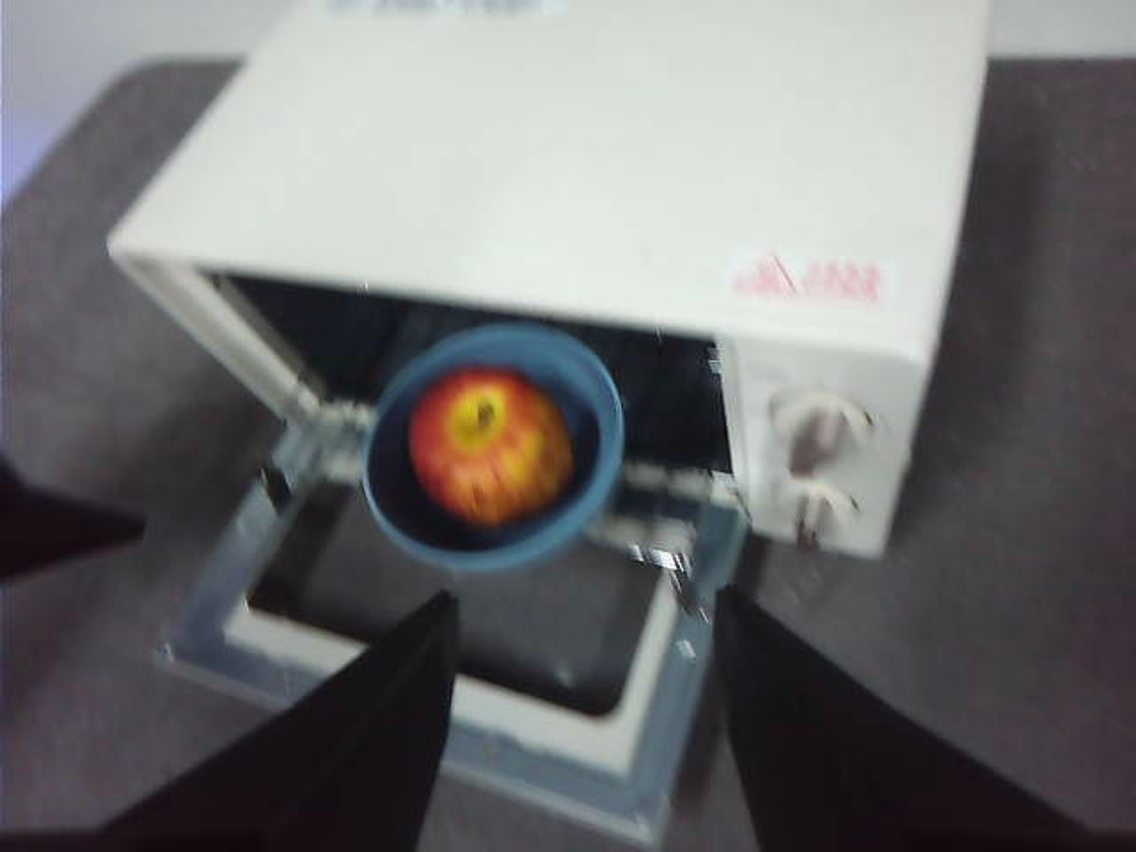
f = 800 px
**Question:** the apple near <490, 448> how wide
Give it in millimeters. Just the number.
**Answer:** 70

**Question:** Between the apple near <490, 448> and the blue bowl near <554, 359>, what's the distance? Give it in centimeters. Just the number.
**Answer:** 5.2

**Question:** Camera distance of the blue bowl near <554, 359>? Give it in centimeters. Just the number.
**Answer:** 36.7

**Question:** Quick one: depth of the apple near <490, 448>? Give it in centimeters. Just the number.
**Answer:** 35.0

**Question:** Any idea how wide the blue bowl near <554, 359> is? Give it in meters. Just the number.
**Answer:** 0.118

